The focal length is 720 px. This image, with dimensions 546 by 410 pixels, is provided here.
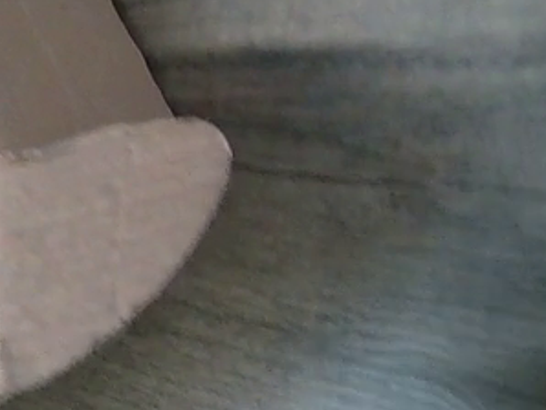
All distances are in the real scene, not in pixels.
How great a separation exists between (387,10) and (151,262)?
0.066 meters

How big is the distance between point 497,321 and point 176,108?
0.278ft

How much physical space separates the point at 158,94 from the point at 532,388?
0.099 meters

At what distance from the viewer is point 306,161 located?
14.3 centimetres

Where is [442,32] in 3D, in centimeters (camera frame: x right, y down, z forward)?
(2.8, -2.8, 12.9)

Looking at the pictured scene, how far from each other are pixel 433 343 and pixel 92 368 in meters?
0.092

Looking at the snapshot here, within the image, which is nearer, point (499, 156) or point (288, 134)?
point (499, 156)

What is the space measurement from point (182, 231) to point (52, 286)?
21 mm

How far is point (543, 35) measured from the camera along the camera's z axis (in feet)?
0.393

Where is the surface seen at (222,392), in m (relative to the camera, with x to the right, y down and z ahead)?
(-0.011, 0.040, 0.151)

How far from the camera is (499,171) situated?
121 mm

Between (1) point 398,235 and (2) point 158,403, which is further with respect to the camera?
(2) point 158,403

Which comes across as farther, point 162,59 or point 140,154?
point 162,59

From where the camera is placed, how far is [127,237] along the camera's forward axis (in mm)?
103

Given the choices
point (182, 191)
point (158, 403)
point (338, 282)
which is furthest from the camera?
point (158, 403)

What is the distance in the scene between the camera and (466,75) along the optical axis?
12.6 cm

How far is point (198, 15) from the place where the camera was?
164mm

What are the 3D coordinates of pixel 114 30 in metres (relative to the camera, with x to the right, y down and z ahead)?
(-0.037, -0.041, 0.169)

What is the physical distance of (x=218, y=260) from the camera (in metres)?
0.155

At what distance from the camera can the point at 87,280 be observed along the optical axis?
0.098 metres

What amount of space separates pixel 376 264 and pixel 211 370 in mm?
45

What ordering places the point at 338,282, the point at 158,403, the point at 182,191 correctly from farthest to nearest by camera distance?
1. the point at 158,403
2. the point at 338,282
3. the point at 182,191

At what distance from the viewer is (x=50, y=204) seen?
10.6cm
